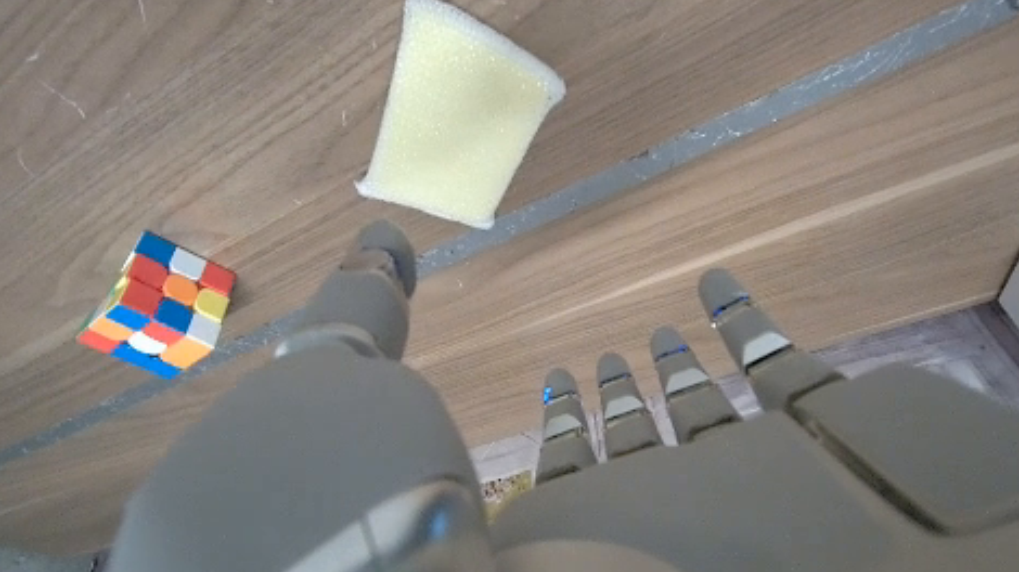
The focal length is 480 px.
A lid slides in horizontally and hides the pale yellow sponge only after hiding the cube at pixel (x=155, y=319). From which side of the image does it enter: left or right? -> left
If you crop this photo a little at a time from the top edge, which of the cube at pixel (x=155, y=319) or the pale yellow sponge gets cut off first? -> the pale yellow sponge
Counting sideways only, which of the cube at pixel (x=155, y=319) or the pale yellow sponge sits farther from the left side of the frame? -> the pale yellow sponge
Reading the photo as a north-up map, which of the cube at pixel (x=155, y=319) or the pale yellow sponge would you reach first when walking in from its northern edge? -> the pale yellow sponge
